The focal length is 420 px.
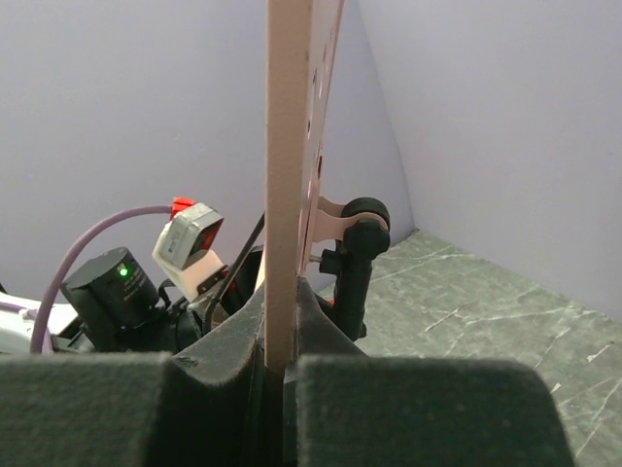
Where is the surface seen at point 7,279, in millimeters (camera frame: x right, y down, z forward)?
(-554, 84, 751)

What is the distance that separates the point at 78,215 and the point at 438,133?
0.72m

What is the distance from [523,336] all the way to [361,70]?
2.019 feet

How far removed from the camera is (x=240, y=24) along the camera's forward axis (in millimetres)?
779

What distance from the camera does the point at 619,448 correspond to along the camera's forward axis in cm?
52.6

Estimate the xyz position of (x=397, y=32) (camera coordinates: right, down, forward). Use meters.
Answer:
(0.169, -0.395, 0.827)

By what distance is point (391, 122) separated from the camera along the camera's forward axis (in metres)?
0.99

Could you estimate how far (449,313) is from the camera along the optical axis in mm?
807

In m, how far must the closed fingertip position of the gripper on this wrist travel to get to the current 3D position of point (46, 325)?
0.37

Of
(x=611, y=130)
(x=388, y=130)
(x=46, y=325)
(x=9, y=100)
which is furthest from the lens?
(x=388, y=130)

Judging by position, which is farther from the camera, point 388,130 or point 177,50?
point 388,130

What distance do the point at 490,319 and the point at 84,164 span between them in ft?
2.56

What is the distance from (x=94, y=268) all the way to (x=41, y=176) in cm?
49.7

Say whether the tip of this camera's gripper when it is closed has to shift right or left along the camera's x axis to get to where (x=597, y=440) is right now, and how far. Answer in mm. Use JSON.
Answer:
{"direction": "right", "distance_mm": 374}

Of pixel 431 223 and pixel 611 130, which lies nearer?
pixel 611 130

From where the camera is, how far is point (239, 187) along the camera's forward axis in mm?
874

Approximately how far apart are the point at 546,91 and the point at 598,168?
0.13 m

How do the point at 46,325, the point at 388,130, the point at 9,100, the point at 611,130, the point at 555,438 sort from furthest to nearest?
the point at 388,130 > the point at 9,100 > the point at 611,130 > the point at 46,325 > the point at 555,438

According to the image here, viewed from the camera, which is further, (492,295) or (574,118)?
(492,295)

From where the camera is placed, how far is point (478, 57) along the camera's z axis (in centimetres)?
68.8

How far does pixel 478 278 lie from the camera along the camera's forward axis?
0.86 metres

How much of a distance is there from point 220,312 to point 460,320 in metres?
0.58

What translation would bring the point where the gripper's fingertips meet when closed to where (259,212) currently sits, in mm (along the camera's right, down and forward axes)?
(-102, -63, 760)

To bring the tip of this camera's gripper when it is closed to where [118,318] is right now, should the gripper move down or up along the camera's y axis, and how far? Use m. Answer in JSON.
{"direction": "down", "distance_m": 0.051}

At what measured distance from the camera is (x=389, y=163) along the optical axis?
102.0 cm

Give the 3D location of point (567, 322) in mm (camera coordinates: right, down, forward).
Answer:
(425, 148, 703)

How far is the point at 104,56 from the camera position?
707mm
